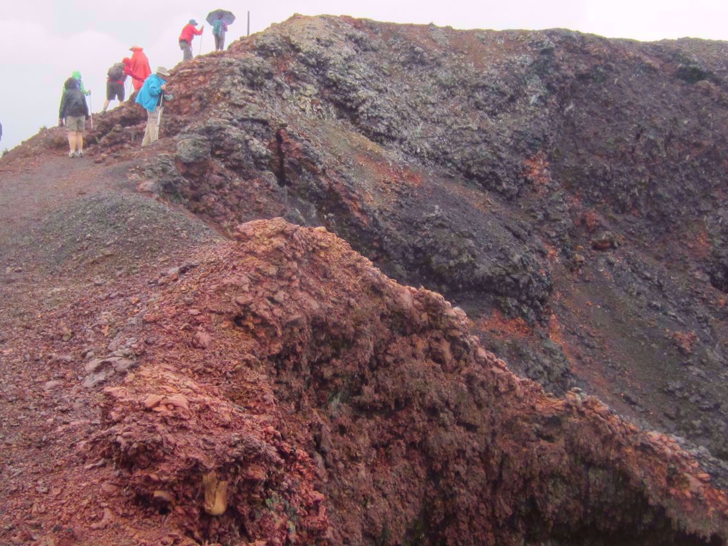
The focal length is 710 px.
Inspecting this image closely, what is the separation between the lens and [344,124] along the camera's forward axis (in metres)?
15.3

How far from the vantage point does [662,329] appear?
1630cm

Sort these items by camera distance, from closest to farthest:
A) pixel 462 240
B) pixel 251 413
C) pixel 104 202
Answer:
pixel 251 413, pixel 104 202, pixel 462 240

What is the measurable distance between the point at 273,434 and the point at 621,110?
55.9ft

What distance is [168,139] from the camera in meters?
12.7

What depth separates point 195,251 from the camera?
7.81 meters

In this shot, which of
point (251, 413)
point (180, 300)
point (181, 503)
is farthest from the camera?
point (180, 300)

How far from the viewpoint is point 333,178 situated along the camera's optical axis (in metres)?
13.2

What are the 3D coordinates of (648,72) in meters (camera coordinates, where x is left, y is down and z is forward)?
(-7.86, -5.57, 20.20)

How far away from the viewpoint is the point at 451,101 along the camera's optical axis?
57.5 feet

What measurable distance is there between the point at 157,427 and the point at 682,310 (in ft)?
51.6

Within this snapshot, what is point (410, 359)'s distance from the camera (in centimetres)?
755

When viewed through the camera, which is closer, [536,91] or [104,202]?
[104,202]

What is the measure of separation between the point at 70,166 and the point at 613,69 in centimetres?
1451

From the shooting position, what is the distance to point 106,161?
12547 mm

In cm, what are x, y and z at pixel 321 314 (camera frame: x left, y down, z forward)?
(41, 40, 671)

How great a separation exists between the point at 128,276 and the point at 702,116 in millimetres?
17655

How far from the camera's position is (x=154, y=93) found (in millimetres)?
12530

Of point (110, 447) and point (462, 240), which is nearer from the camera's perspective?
point (110, 447)

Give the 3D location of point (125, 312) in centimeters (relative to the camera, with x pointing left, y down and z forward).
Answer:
(222, 37, 642)

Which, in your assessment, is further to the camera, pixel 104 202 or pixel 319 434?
pixel 104 202

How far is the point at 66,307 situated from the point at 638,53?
60.9ft

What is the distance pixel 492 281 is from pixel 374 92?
5244 millimetres
